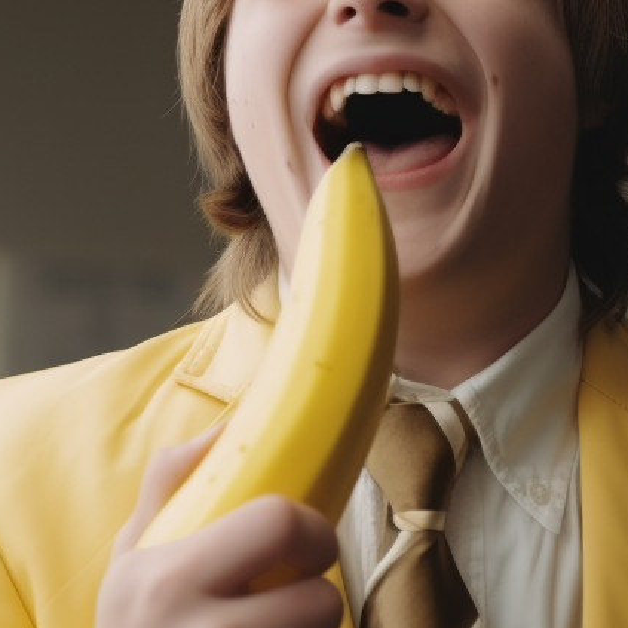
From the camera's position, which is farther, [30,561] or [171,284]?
[171,284]

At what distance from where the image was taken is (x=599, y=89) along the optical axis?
1212 millimetres

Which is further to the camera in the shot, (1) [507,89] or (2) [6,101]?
(2) [6,101]

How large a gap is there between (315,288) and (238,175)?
417 mm

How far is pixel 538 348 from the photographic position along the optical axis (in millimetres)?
1150

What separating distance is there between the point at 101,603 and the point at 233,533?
9cm

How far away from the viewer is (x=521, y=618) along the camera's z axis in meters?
1.09

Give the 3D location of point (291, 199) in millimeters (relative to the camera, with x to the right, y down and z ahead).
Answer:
(-13, -67, 1086)

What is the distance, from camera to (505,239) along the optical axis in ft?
3.57

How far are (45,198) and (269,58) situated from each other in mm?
4561

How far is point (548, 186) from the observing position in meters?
1.12

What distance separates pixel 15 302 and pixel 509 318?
4.38m

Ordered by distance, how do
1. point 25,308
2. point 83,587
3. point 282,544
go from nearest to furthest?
point 282,544, point 83,587, point 25,308

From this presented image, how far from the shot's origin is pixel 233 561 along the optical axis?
75 centimetres

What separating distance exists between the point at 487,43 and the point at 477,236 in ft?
0.37

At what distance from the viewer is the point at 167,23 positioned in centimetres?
587

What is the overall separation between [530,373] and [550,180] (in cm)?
12

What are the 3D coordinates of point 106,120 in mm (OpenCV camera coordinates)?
(-641, -595, 5739)

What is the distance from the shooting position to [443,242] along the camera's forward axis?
1052 mm

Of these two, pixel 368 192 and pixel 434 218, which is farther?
pixel 434 218

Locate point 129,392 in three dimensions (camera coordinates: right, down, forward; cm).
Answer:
(-11, 5, 111)

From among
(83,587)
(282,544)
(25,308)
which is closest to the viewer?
(282,544)

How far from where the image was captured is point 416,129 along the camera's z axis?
1.20 meters
